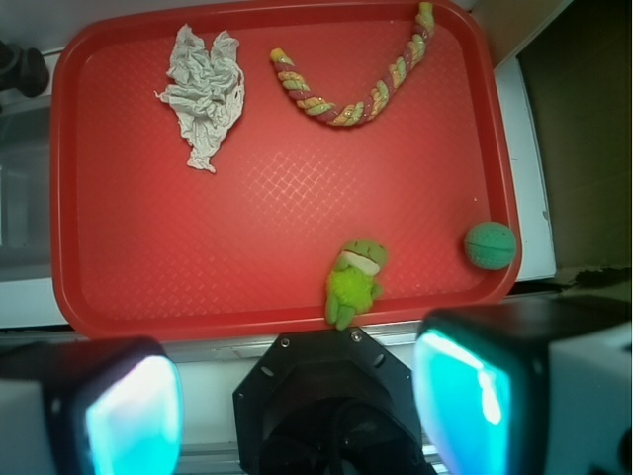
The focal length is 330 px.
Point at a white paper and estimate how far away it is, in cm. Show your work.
Position in the image: (204, 95)
Edges: (169, 84), (241, 111)
Span in the image = √((241 - 169)² + (111 - 84)²) = 77 px
Real span ≈ 7.2 cm
Distance = focal length × real span / span in the image = 330 × 7.2 / 77 = 30.9 cm
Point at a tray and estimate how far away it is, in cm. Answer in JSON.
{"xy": [298, 197], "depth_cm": 29.1}
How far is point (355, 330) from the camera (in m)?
0.266
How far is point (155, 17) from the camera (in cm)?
28.8
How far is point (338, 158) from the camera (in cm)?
29.4
